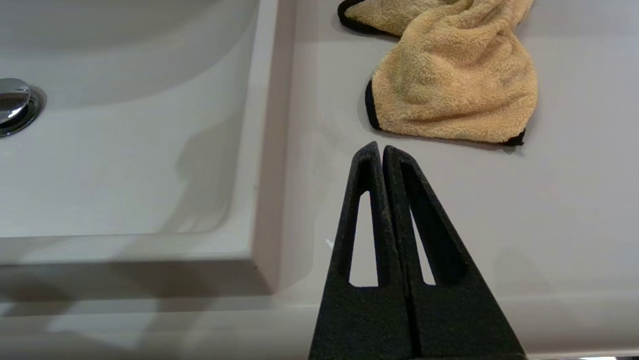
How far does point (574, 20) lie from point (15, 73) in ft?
1.912

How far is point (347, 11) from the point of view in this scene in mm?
381

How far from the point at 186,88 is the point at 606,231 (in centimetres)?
37.0

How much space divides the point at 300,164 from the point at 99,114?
23.7cm

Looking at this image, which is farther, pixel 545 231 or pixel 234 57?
pixel 234 57

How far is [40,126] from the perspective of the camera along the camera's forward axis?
1.394 ft

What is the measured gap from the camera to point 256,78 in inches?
11.05

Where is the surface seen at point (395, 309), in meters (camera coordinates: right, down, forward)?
(0.015, 0.025, 0.078)

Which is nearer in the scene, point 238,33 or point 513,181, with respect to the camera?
point 513,181

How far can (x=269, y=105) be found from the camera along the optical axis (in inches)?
10.92

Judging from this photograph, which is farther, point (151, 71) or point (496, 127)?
point (151, 71)

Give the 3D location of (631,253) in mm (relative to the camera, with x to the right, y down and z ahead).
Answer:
(203, 48, 250)

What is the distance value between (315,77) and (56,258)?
226mm

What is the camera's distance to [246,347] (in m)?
0.243

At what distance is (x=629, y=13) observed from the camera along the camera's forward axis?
1.183 feet

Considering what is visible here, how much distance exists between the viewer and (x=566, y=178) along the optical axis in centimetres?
28.2

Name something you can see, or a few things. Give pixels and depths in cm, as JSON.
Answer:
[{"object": "towel", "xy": [455, 64], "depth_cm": 30.1}]

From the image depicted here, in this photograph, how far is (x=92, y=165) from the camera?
1.235 ft
